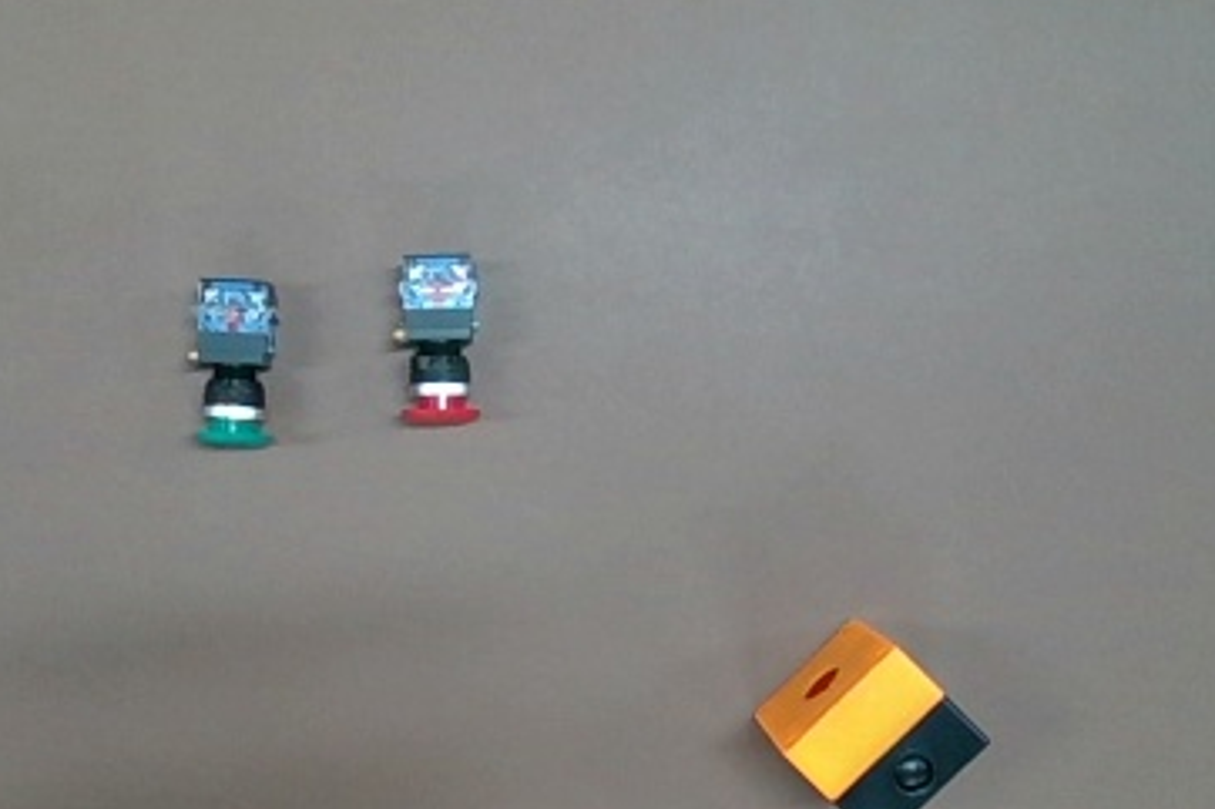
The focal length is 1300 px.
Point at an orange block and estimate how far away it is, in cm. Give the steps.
Pixel: (857, 696)
Endpoints: (790, 761), (905, 652)
Apparent size = sqrt((905 - 790)^2 + (761 - 652)^2) = 158 px
True size: about 7.2 cm
Depth = focal length * true size / apparent size = 1300 * 7.2 / 158 = 59.2 cm
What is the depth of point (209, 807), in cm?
69.3
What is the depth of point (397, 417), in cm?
65.5
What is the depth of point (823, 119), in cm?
62.3
